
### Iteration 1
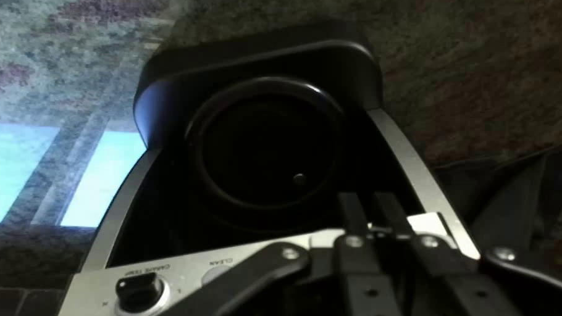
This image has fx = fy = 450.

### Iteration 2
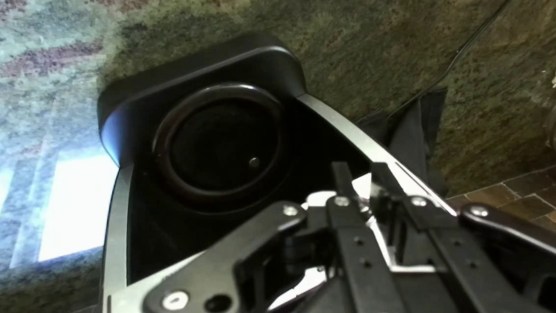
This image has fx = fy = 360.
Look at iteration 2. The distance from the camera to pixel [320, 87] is 16.4 inches.
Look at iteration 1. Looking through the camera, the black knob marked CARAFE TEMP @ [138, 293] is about 7.1 inches away.
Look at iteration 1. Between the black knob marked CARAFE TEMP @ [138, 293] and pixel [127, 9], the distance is 9.6 inches.
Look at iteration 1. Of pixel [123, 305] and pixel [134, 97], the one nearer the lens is pixel [123, 305].
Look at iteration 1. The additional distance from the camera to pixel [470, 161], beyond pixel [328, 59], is 4.4 inches.
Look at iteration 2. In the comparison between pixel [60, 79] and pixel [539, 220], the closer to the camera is pixel [60, 79].
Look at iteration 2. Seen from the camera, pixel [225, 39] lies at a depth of 13.7 inches.
